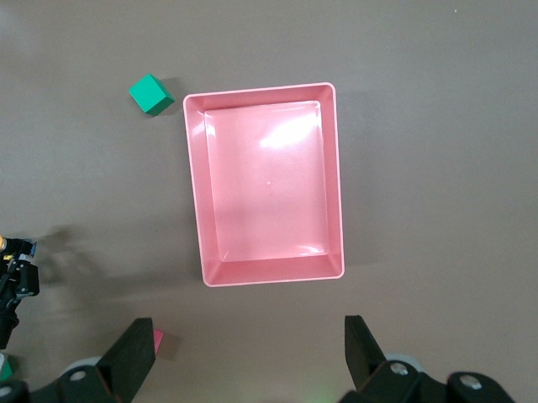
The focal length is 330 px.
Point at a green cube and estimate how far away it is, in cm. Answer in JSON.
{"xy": [150, 94], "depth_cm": 55.9}
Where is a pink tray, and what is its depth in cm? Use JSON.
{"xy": [264, 143], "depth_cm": 61.5}
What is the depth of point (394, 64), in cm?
58.5
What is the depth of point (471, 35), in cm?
57.4
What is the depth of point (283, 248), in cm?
64.6
